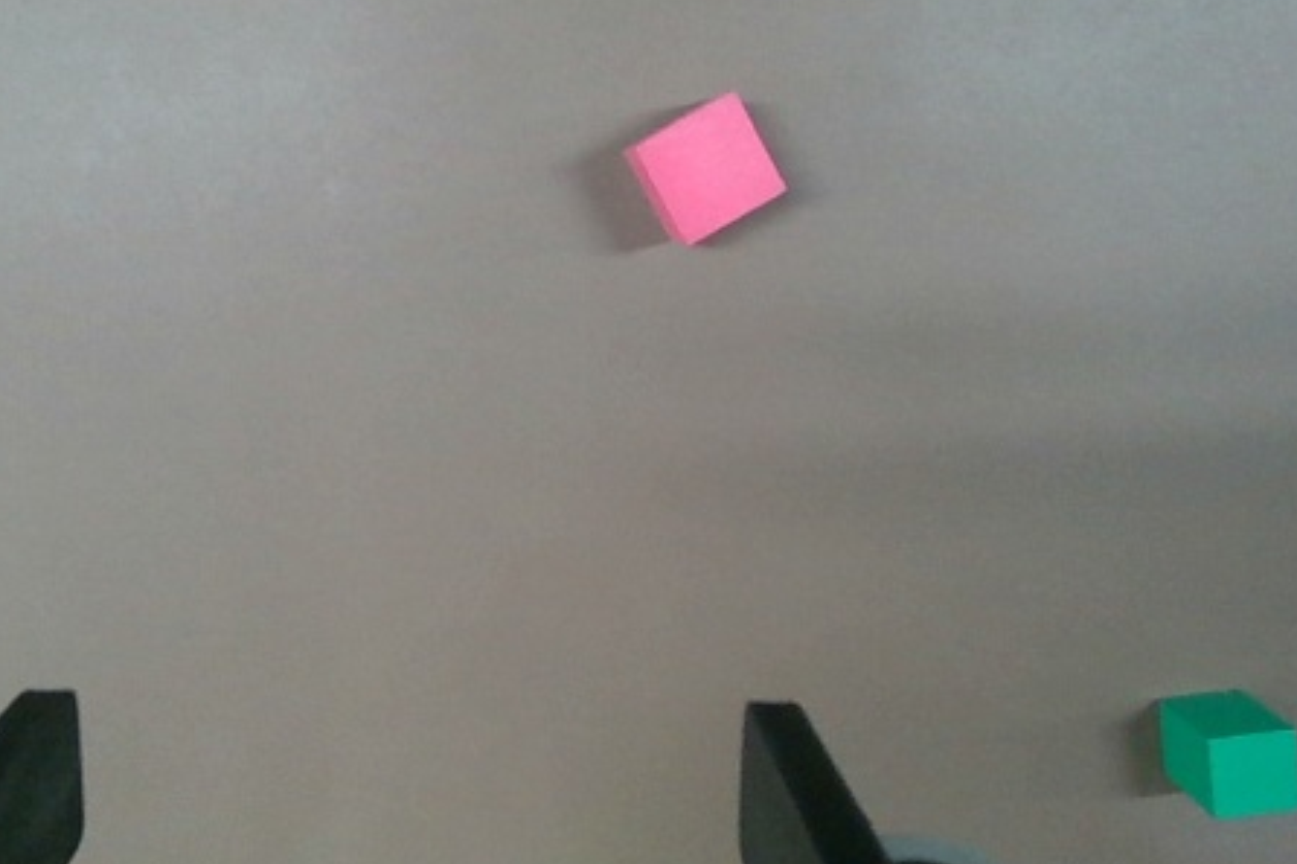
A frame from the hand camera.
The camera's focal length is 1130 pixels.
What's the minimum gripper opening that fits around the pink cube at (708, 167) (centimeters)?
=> 6.9
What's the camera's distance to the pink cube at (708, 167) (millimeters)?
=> 586
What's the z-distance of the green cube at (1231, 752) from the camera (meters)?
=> 0.633
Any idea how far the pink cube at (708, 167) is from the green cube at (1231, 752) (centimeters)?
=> 44.9
